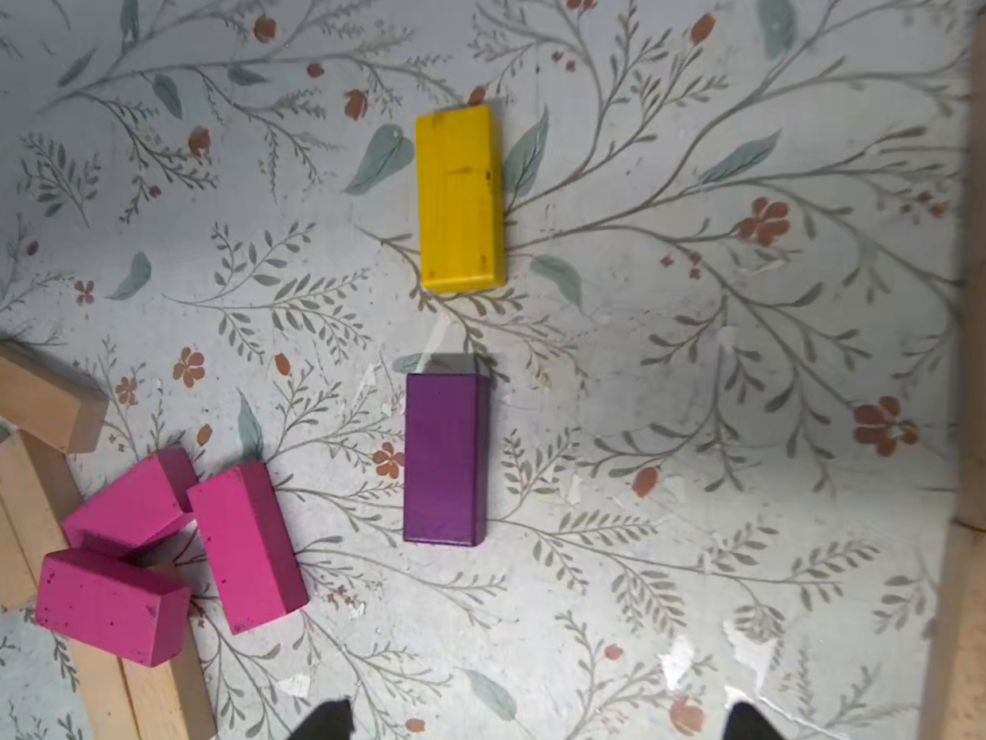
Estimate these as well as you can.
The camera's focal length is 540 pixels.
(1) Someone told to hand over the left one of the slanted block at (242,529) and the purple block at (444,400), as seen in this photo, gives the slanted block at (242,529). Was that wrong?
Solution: no
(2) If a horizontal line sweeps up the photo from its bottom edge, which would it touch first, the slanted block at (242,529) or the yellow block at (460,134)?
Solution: the slanted block
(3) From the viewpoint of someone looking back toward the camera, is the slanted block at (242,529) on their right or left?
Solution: right
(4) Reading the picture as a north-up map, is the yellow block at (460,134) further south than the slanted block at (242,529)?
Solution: no
